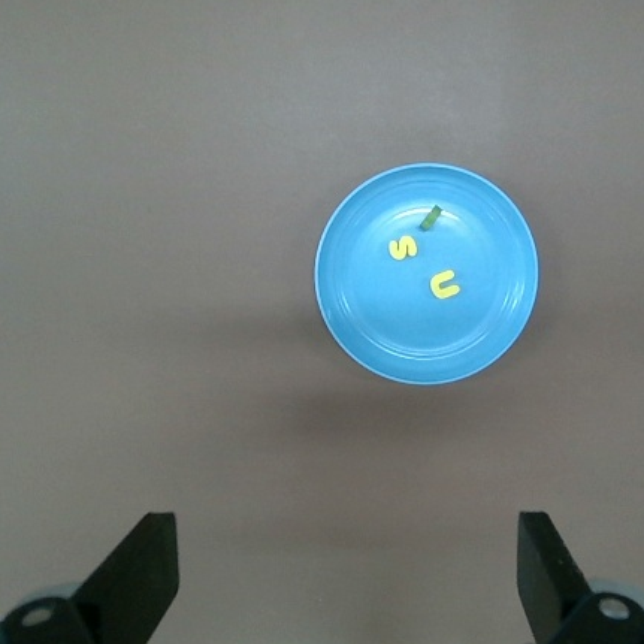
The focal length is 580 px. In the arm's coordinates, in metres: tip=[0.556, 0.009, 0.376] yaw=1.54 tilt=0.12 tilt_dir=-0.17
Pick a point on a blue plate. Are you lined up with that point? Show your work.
Blue plate: at (426, 307)
Spot straight below the gripper: (381, 288)
Gap right in the image: about 0.042 m
Gap up in the image: about -0.018 m
Image right, in the arm's axes = (cos(yaw), sin(yaw)) = (cos(1.54), sin(1.54)) = (0.031, 1.000)
Image up, in the arm's axes = (-sin(yaw), cos(yaw)) = (-1.000, 0.031)
Move = gap right * image right + gap up * image up = 0.042 * (0.031, 1.000) + (-0.018) * (-1.000, 0.031) = (0.019, 0.041) m
New position = tip + move = (0.556, 0.009) + (0.019, 0.041) = (0.575, 0.050) m
Distance to move = sqrt(0.019^2 + 0.041^2) = 0.045 m
Lined up (within 0.02 m)? 0.045 >= 0.02, so no
